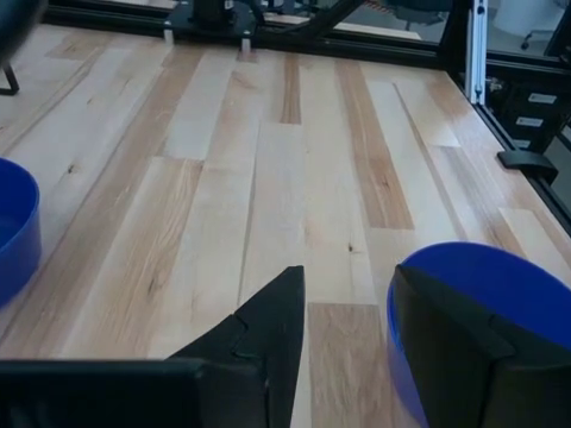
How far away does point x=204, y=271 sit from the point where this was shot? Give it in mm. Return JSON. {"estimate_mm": 264}
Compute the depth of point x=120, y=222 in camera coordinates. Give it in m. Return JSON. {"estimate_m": 0.292}
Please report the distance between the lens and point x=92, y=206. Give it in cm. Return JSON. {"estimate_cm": 30.2}
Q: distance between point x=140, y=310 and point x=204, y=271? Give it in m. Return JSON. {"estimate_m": 0.046}
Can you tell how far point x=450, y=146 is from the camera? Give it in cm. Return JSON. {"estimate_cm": 41.5}
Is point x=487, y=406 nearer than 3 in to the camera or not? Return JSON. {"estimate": true}
